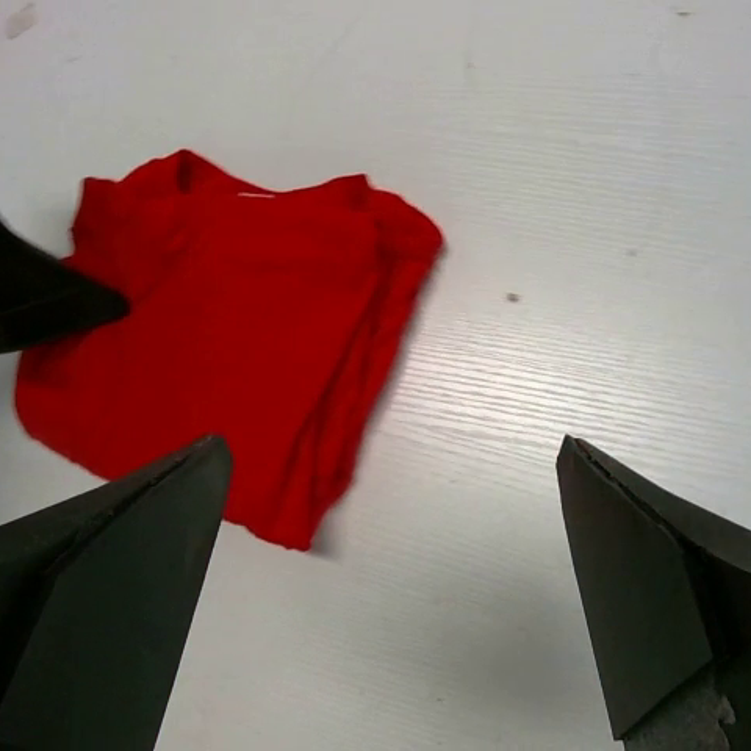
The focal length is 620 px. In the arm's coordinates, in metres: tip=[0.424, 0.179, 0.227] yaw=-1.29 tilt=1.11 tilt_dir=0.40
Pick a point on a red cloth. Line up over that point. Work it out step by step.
Red cloth: at (273, 298)
Going straight down, the gripper lands at: (490, 489)
Error right in the picture ≈ -0.129 m
Error up in the picture ≈ 0.114 m
Picture right, in the arm's axes = (cos(yaw), sin(yaw)) = (cos(-1.29), sin(-1.29)) = (0.277, -0.961)
Picture up, in the arm's axes = (-sin(yaw), cos(yaw)) = (0.961, 0.277)
Move = error right * picture right + error up * picture up = -0.129 * (0.277, -0.961) + 0.114 * (0.961, 0.277) = (0.074, 0.156) m
New position = tip + move = (0.424, 0.179) + (0.074, 0.156) = (0.498, 0.335) m
Distance to move = sqrt(0.074^2 + 0.156^2) = 0.173 m
Lined up to begin with (within 0.02 m)? 0.173 >= 0.02, so no
